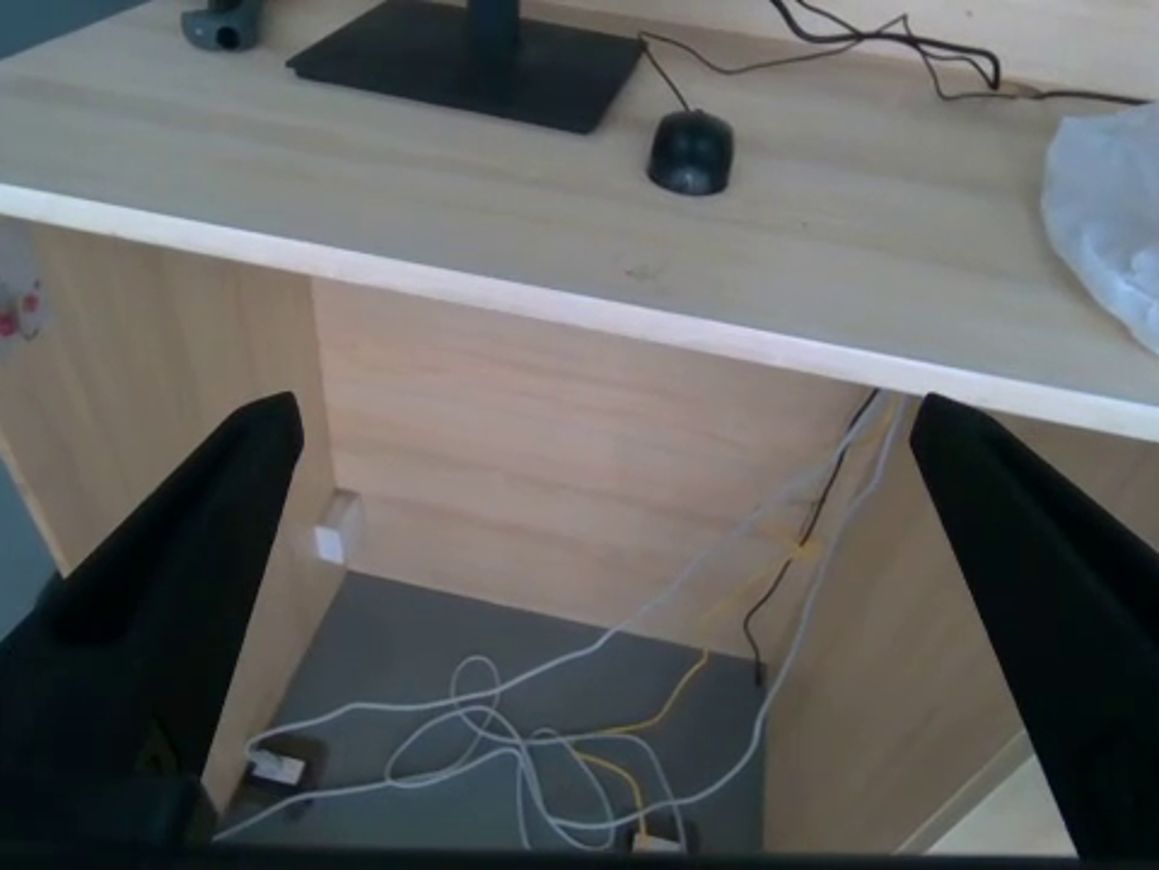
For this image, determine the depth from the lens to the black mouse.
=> 46.2 cm.
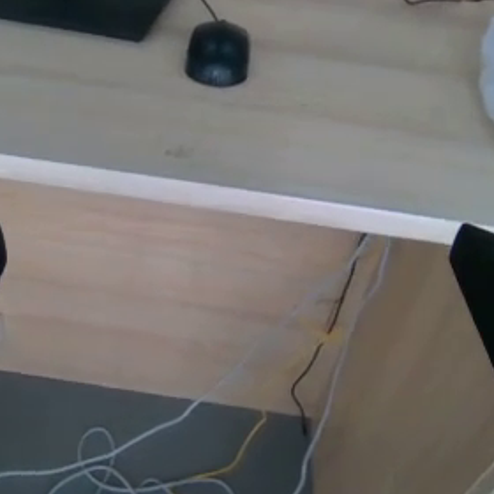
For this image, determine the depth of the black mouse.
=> 44.5 cm.
